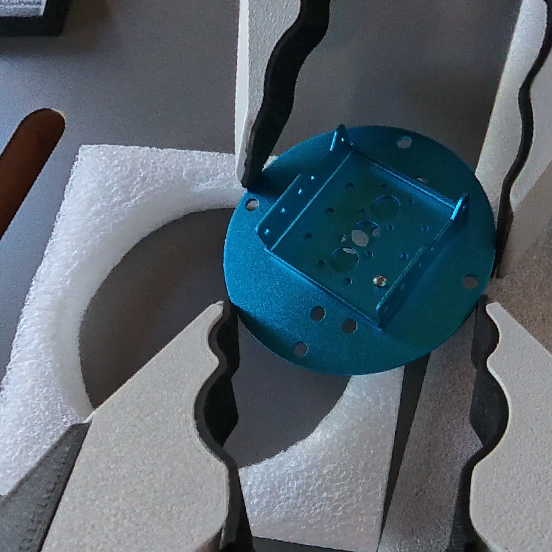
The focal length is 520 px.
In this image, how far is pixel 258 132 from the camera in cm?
15.8

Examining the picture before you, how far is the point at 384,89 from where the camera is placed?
0.194 meters

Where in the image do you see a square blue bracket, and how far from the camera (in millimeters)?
(363,240), 151 millimeters

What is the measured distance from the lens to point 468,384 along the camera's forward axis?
13.8 cm

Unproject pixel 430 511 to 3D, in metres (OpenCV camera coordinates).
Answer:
(0.042, 0.064, 0.126)

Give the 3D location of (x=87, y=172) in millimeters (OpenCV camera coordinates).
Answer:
(-60, -32, 193)

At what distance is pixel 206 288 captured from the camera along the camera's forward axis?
178 mm

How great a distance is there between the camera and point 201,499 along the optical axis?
7.5 centimetres

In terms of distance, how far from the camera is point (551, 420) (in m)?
0.081

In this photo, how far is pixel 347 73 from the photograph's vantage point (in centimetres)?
20.2

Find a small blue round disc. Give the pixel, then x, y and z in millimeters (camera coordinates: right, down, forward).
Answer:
[283, 307], at (3, 11, 149)

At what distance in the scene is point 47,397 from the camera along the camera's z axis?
0.161 m
